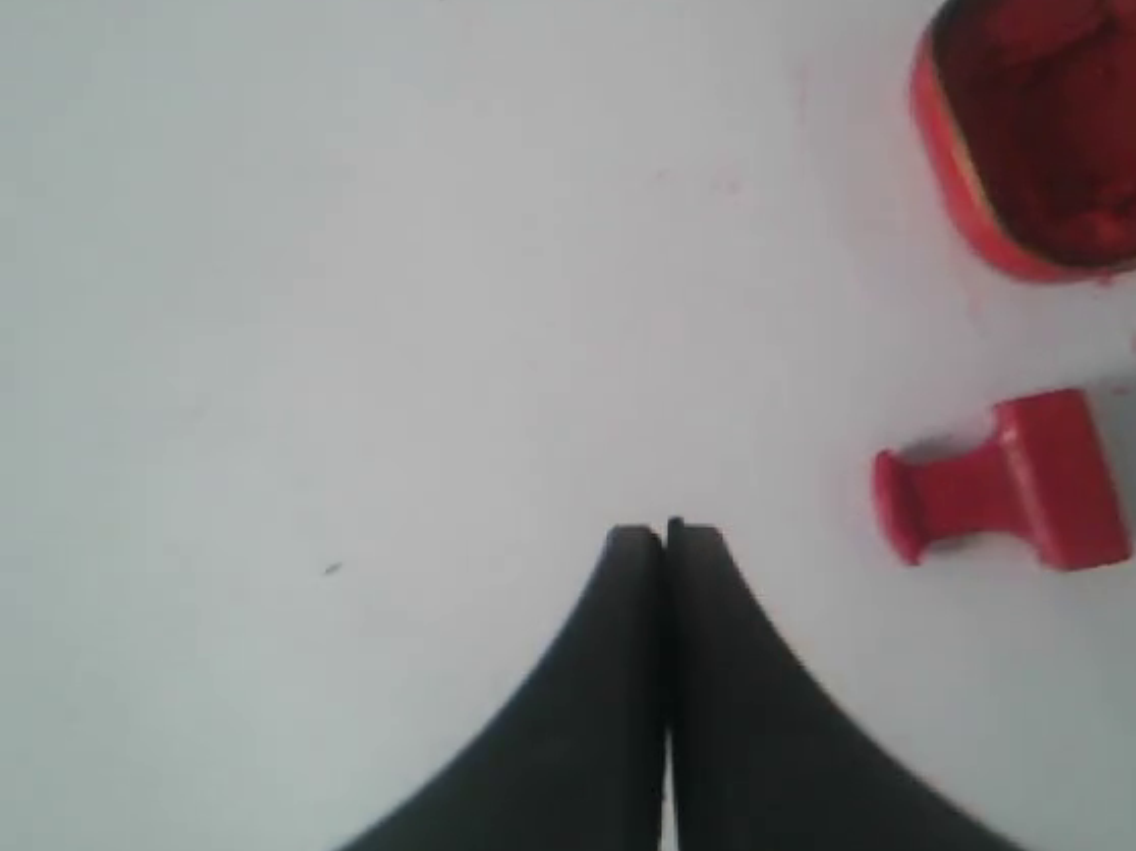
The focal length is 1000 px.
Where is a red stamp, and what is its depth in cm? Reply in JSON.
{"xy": [1008, 483], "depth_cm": 23.9}
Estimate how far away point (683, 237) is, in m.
0.263
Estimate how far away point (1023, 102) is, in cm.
26.6
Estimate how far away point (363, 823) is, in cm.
23.3
